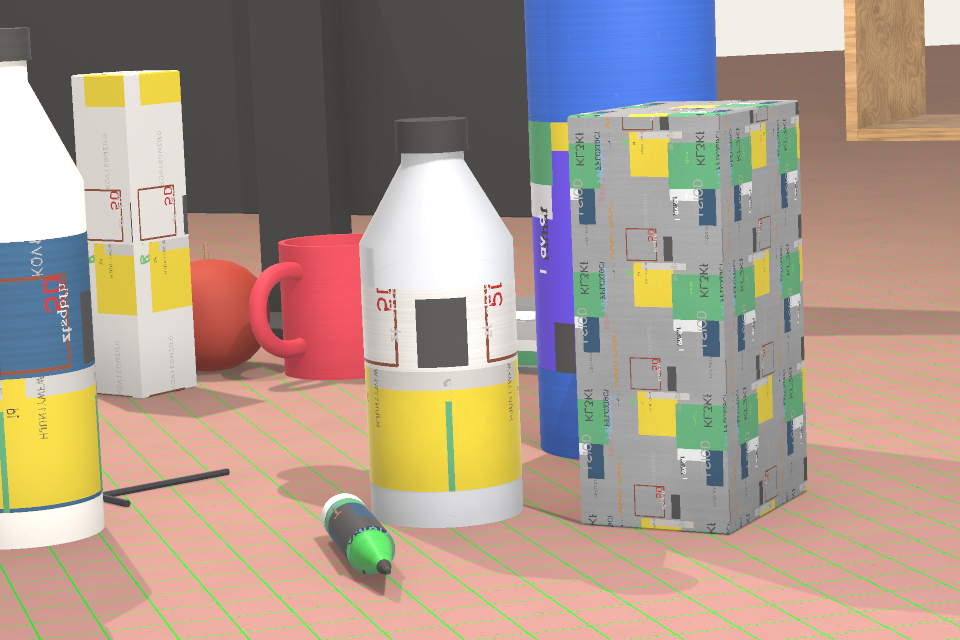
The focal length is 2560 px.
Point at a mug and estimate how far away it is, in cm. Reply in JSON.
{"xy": [314, 307], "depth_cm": 143.4}
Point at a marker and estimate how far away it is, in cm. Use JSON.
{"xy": [358, 534], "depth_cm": 96.4}
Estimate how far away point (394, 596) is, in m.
0.931
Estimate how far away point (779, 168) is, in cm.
104.6
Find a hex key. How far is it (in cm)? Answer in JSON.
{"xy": [158, 484], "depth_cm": 114.8}
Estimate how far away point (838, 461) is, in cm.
114.8
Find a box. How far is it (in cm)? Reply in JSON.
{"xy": [688, 313], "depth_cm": 100.3}
